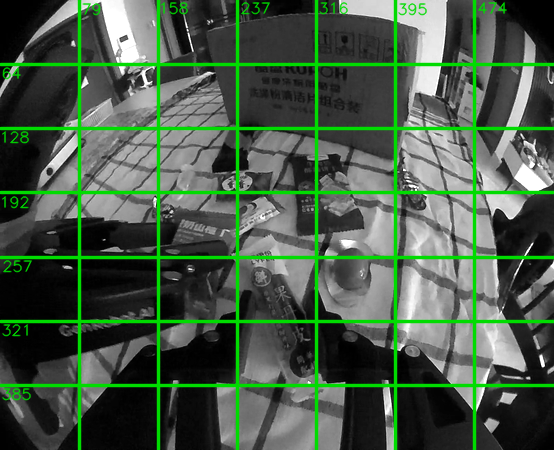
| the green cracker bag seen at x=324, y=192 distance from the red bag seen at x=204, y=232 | 10 cm |
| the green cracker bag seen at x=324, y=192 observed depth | 17 cm |
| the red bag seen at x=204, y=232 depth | 14 cm |
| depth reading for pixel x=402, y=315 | 11 cm |
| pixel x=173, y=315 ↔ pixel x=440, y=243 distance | 19 cm |
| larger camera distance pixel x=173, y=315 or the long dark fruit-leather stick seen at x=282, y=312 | the long dark fruit-leather stick seen at x=282, y=312 |
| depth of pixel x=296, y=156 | 20 cm |
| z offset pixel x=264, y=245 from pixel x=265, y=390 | 5 cm |
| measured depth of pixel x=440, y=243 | 14 cm |
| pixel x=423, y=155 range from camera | 21 cm |
